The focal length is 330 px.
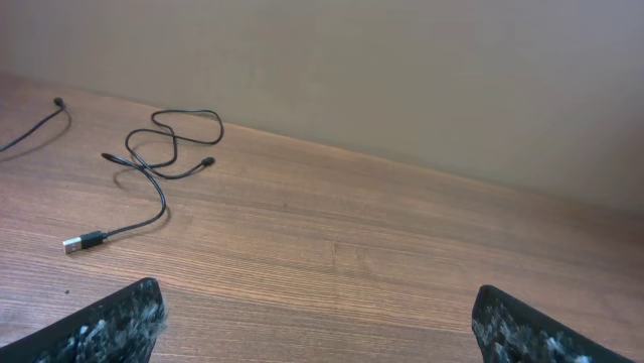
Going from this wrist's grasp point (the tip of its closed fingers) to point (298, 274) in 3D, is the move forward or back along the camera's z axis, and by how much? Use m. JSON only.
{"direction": "forward", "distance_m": 0.241}

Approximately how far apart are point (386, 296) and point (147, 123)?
457 millimetres

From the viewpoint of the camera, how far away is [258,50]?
1.845ft

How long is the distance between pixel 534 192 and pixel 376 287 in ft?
1.830

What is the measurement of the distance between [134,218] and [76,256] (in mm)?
66

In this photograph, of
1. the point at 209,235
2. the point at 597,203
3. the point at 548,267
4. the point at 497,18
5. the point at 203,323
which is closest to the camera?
the point at 203,323

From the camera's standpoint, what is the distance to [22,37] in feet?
1.768

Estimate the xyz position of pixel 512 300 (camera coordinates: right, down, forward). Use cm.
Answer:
(4.7, 2.9, 8.0)

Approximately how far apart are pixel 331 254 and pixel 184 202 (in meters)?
0.185

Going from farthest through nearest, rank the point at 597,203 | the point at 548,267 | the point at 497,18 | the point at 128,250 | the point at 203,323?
the point at 597,203, the point at 497,18, the point at 548,267, the point at 128,250, the point at 203,323

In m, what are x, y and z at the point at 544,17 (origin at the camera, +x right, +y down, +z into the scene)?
(0.377, -0.279, 0.547)

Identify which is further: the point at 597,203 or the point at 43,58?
the point at 597,203

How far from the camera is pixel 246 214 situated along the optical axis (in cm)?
39.8

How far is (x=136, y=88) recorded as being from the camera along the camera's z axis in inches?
23.10

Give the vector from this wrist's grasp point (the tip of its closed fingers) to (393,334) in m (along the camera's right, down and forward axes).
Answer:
(0.068, 0.108, 0.209)

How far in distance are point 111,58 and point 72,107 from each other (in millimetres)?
109

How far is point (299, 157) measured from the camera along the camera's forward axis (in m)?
0.562

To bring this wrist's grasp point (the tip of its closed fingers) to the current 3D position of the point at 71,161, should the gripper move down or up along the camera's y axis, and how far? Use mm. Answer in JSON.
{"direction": "up", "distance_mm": 59}

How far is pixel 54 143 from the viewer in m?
0.422

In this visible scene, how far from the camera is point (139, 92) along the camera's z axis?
591 mm

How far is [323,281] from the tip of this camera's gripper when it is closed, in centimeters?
25.1

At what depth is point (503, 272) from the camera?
1.407 feet

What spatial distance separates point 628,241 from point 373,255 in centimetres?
57.1

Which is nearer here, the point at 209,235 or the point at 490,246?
the point at 209,235

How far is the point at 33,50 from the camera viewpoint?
549mm

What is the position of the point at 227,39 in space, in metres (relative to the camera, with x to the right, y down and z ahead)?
(-0.161, -0.242, 0.552)

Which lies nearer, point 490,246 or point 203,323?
point 203,323
